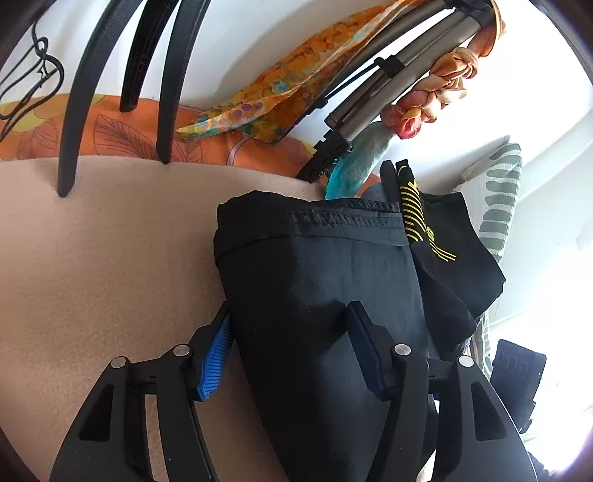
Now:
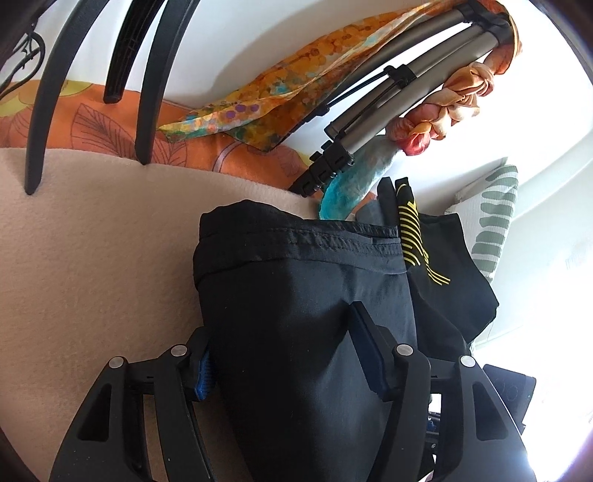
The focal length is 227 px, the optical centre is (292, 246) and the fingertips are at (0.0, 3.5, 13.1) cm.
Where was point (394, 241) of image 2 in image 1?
[396, 216]
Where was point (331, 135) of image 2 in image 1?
[330, 125]
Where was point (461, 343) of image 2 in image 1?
[468, 318]
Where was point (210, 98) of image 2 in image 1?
[217, 100]
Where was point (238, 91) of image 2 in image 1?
[242, 92]
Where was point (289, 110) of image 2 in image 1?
[290, 105]
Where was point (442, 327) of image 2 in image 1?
[448, 301]
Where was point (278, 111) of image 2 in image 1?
[280, 107]
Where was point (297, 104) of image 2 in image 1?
[297, 99]
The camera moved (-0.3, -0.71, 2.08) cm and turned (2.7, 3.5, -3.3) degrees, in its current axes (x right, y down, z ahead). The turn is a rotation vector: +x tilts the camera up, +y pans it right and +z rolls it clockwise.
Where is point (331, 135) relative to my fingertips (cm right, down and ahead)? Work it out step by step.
Same point in image 1: (330, 125)
Lens distortion: too large to triangulate
Estimated depth ≈ 18.7 cm
Right of the camera ≈ 3.5 cm
Down from the camera ≈ -10.1 cm
From the fingertips = (right, down, depth) - fingertips = (3.5, -10.1, 18.7) - (0.0, 3.5, 13.1) = (3.5, -13.6, 5.6) cm
Between the fingers? no
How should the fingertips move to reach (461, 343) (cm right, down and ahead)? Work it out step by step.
Same point in image 1: (468, 318)
Lens distortion: too large to triangulate
Estimated depth ≈ 16.8 cm
Right of the camera ≈ 17.3 cm
Down from the camera ≈ 9.9 cm
From the fingertips = (right, down, depth) - fingertips = (17.3, 9.9, 16.8) - (0.0, 3.5, 13.1) = (17.3, 6.4, 3.7) cm
Between the fingers? no
